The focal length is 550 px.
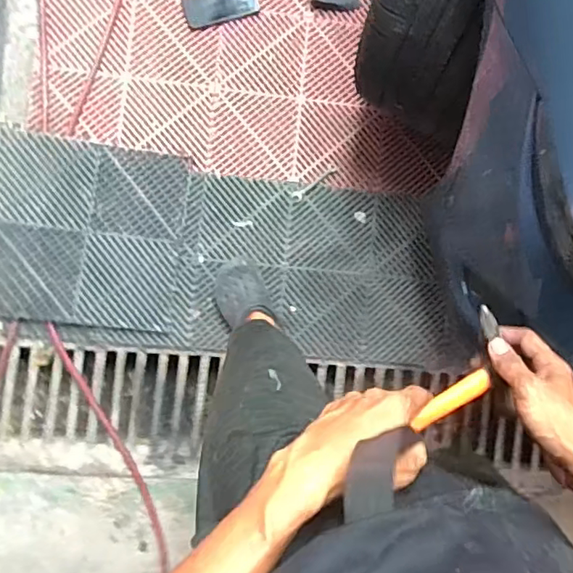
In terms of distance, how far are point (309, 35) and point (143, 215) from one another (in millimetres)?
580

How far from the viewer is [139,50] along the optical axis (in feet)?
4.263

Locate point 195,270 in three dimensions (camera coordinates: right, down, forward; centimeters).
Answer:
(-20.0, -4.3, 129.5)

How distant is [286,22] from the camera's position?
1289 mm

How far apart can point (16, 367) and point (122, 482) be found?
1.161 ft

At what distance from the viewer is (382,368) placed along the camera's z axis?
1304 millimetres

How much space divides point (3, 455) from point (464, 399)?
1.164 m

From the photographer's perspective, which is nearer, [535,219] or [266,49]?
[535,219]

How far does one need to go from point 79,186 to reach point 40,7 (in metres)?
0.436

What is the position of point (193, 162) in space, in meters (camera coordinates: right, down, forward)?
(-0.209, -0.295, 1.290)

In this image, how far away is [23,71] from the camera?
1330 mm

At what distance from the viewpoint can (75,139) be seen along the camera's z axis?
1284mm

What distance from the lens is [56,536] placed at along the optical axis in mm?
1334

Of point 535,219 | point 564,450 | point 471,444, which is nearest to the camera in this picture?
point 564,450

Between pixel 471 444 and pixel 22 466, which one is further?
pixel 22 466

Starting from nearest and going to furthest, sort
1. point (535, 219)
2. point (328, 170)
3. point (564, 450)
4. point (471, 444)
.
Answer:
point (564, 450), point (535, 219), point (471, 444), point (328, 170)

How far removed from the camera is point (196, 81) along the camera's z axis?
4.235 feet

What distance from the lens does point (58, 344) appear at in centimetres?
130.4

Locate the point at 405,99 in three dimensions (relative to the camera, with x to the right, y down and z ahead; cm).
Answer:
(21.0, -33.2, 92.0)

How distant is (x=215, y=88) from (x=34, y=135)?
0.410m

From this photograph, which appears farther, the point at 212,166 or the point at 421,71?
the point at 212,166

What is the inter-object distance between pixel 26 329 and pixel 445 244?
94.4cm

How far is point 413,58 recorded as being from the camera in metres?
0.810
